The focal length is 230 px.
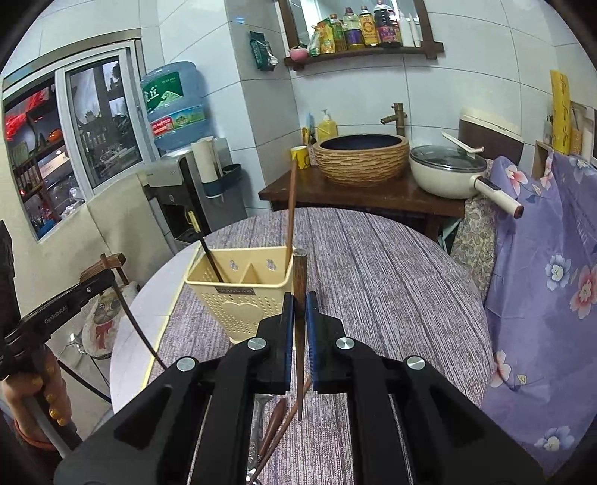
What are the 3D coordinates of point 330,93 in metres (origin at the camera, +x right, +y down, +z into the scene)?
(0.157, -0.742, 0.978)

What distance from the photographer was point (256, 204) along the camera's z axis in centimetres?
108.8

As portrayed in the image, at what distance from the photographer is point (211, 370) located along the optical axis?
0.064m

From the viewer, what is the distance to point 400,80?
2.575 ft

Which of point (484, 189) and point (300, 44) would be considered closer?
point (484, 189)

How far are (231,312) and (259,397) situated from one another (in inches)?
5.27

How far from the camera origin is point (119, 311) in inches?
23.66

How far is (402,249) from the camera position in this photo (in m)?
0.485

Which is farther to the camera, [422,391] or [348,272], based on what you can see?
[348,272]

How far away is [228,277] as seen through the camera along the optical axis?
346 millimetres

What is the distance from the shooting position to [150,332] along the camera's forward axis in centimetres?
39.4

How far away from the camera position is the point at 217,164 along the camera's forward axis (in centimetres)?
81.1

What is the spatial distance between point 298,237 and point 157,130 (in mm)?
755

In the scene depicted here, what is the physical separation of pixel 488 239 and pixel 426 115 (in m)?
0.640

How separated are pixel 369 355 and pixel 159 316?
1.685ft

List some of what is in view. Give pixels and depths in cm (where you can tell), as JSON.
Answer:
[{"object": "purple striped cloth", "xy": [392, 279], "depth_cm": 42.0}, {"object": "cream utensil holder", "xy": [241, 295], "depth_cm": 26.7}, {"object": "brown chopstick", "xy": [291, 209], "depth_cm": 28.4}, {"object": "gold band", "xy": [194, 222]}, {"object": "pan", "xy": [448, 171], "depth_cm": 54.5}, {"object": "basin", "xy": [360, 156], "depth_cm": 70.0}]

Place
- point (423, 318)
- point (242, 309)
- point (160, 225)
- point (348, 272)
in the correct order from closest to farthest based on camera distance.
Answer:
1. point (242, 309)
2. point (423, 318)
3. point (348, 272)
4. point (160, 225)

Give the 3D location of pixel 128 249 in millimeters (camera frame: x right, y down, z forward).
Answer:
(-819, 41, 883)
